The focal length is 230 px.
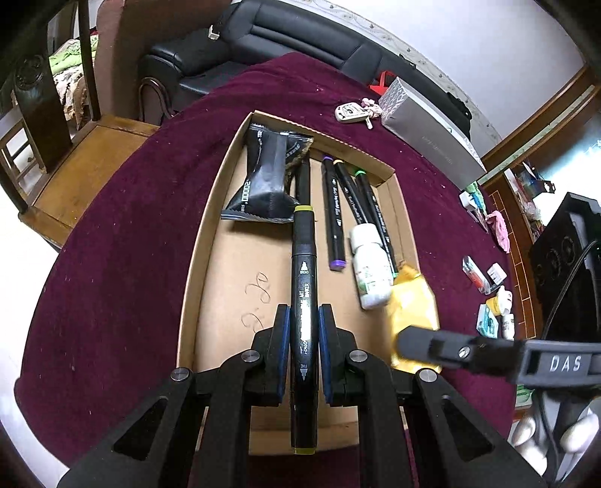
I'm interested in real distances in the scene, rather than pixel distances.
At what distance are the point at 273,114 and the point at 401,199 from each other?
0.204 m

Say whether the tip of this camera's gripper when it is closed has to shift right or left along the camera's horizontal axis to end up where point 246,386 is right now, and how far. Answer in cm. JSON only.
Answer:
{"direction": "left", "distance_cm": 1.8}

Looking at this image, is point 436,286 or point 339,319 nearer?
point 339,319

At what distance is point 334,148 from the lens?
25.4cm

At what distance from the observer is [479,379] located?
0.263 metres

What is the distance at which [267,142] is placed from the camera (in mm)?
188

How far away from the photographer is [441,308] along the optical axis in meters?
0.272

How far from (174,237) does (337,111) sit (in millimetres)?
341

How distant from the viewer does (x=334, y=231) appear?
8.46 inches

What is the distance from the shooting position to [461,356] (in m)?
0.086

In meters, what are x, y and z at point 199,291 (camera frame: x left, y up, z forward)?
(0.072, -0.026, 0.149)

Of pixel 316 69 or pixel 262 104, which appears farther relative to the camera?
pixel 316 69

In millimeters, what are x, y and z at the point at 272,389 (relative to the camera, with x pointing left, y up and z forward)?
(10, -44, 66)

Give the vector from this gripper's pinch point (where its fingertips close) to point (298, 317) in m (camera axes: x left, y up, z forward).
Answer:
(0.002, 0.003, -0.018)

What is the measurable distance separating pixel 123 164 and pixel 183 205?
8.8 centimetres

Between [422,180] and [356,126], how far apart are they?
0.167 metres

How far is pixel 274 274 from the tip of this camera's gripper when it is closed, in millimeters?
62

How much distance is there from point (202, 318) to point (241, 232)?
0.078m

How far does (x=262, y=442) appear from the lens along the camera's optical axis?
109 millimetres

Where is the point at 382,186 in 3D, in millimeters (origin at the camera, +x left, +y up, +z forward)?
(-112, 95, 297)

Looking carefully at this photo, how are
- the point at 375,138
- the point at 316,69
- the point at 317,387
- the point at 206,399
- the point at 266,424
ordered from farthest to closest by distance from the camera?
the point at 316,69 → the point at 375,138 → the point at 266,424 → the point at 317,387 → the point at 206,399

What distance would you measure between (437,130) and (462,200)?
186mm

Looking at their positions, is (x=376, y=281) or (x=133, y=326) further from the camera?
(x=376, y=281)

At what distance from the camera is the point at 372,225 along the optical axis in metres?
0.216

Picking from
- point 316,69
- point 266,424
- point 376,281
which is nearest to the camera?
point 266,424

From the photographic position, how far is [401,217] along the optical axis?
0.838 ft

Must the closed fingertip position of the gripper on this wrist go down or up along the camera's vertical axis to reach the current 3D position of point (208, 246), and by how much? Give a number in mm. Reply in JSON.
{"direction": "up", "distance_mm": 40}
